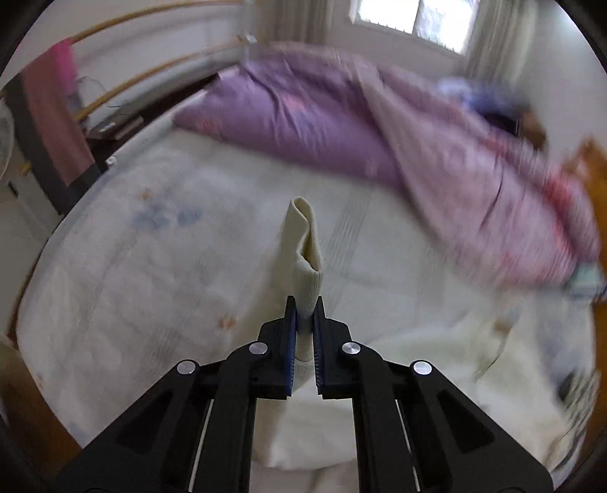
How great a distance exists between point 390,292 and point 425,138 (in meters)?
0.428

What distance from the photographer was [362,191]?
57.8 cm

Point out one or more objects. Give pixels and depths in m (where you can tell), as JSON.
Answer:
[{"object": "purple quilt", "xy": [303, 117], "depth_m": 0.617}, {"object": "bed", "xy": [132, 273], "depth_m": 0.386}, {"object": "ribbed cuff", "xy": [305, 242]}]

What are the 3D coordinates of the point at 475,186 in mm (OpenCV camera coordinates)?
(475, -162, 500)

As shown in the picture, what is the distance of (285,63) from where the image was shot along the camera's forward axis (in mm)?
852

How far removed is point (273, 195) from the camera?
536mm

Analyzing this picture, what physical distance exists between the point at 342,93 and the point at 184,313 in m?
0.821

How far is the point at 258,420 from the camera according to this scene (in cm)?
28.3

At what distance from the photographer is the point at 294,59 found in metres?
0.857

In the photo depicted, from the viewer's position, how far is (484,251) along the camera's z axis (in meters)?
0.460

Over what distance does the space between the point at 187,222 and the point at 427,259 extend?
549 millimetres

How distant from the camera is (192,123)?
66.3 cm

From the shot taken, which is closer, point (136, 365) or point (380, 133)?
point (136, 365)

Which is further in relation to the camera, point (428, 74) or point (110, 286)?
point (428, 74)

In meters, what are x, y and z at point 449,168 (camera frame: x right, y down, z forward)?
(0.387, -0.204, 0.510)

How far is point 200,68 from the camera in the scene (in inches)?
58.52

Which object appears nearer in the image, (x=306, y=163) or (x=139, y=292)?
(x=139, y=292)

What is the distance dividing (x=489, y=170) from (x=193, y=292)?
83.4 centimetres
